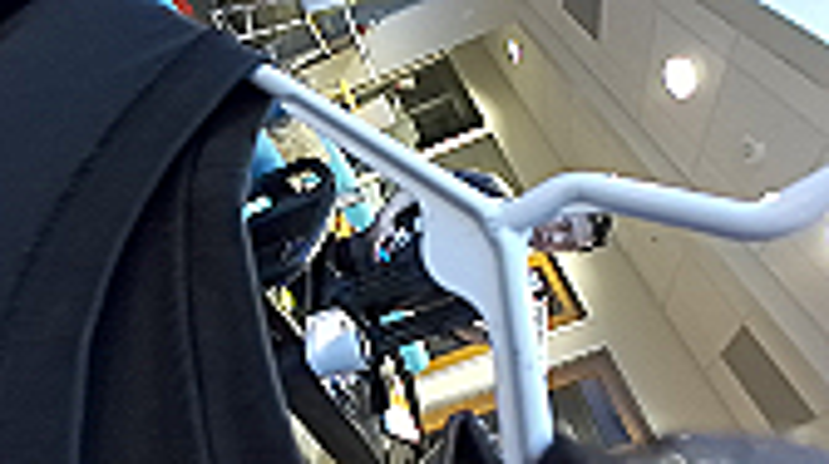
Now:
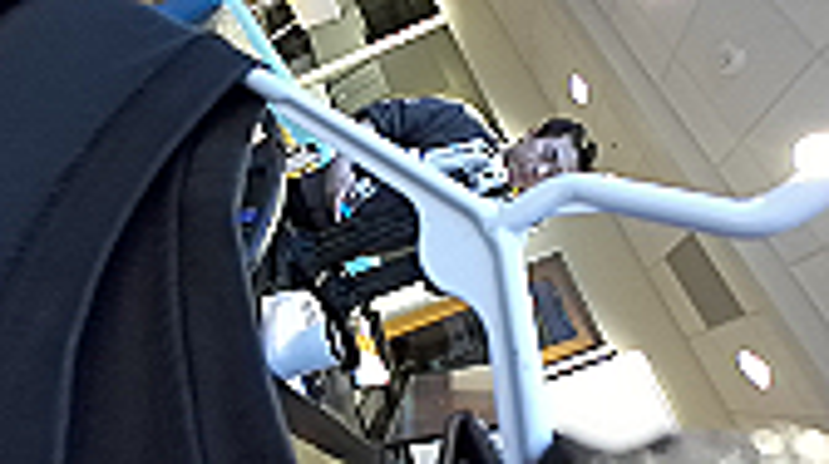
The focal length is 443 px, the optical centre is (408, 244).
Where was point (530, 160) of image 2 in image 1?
[547, 229]
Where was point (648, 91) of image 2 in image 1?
[681, 184]
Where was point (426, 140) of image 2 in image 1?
hidden
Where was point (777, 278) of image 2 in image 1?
out of view
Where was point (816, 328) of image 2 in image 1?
out of view
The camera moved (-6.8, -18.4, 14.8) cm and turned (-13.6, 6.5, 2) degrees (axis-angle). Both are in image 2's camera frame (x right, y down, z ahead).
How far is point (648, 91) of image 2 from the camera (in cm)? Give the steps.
In image 1: (681, 184)
Lens distortion: small
With the camera's turn undone = (681, 184) rotated by (13.6, -6.5, -2) degrees = (626, 70)
Shift in x = 626 − 648 = -22 px
Pixels from centre = 626 − 408 = 218 px
Depth = (focal length × move right − pixels from centre × move ahead) ÷ shift = (443 × (-6.8) − 218 × 14.8) ÷ (-22) = (-3012.4 − 3226.4) ÷ (-22) = -6238.8 ÷ (-22) = 283.6 cm
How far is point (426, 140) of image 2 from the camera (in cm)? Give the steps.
In image 1: hidden, so can't triangulate
Depth by eye ≈ 125.6 cm
